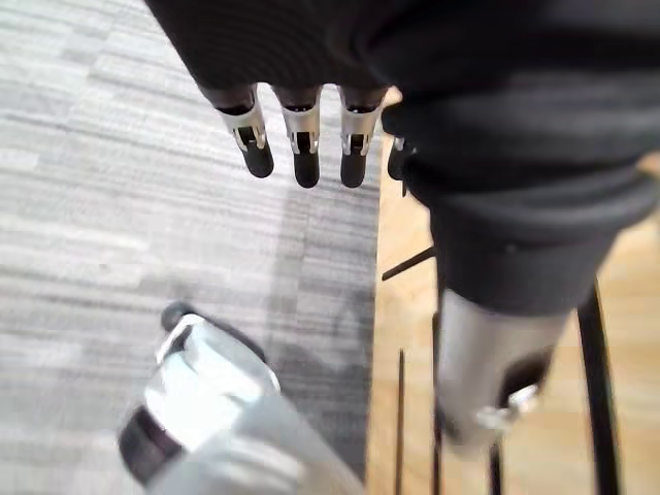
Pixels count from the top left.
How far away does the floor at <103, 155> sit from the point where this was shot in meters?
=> 0.604 metres
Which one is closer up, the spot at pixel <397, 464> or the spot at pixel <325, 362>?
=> the spot at pixel <397, 464>
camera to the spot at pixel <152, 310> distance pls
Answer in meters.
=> 0.555 metres
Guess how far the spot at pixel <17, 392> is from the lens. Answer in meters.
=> 0.476 metres
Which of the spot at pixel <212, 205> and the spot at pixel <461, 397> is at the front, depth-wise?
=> the spot at pixel <461, 397>
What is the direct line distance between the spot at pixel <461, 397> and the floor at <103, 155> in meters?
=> 0.742 metres
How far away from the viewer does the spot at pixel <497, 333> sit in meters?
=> 0.082 metres
